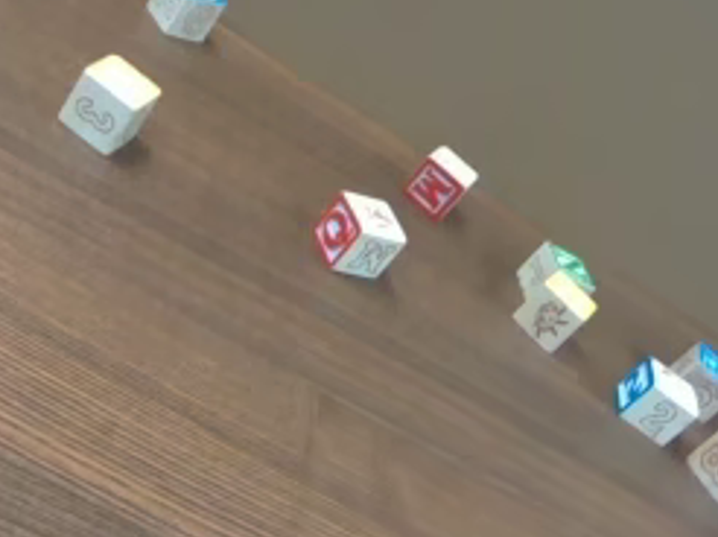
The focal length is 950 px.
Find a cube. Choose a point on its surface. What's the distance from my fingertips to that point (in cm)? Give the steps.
Where the fingertips would meet: at (292, 478), depth ≈ 9.5 cm
Cube: at (112, 97), depth ≈ 42.3 cm
Forward = object depth - fingertip depth = 42.3 - 9.5 = 32.8 cm
Right of the fingertips ≈ -8.4 cm
Down from the fingertips ≈ -5.4 cm
Distance = √(forward² + right² + down²) = √(32.8² + (-8.4)² + (-5.4)²) = 34.3 cm
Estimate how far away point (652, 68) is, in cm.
60.9
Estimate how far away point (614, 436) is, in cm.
49.8
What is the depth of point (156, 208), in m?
0.423
